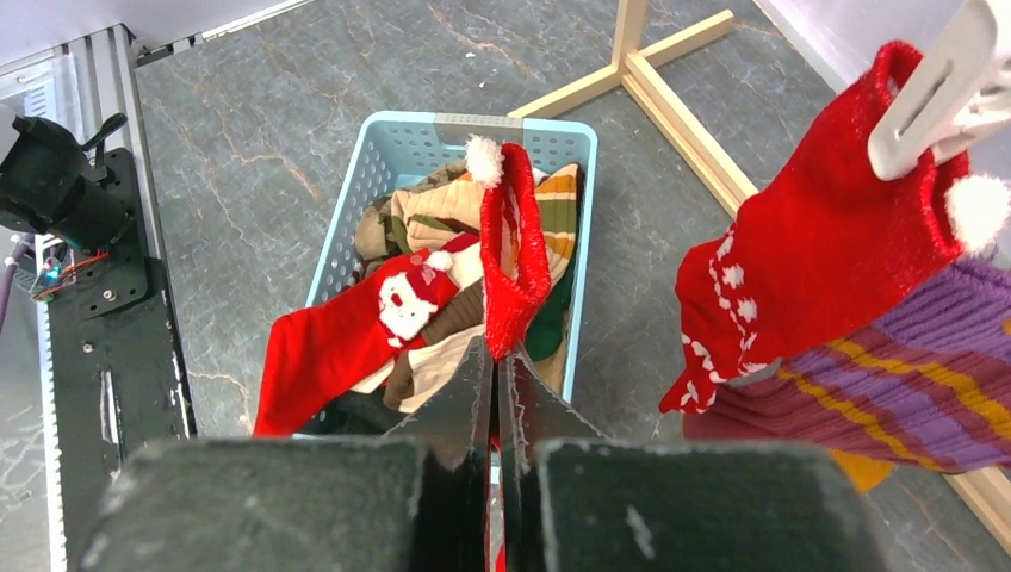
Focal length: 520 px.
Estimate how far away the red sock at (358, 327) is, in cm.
36.8
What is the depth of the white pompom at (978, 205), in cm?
11.3
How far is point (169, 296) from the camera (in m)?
0.516
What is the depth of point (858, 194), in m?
0.150
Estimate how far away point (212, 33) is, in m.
0.663
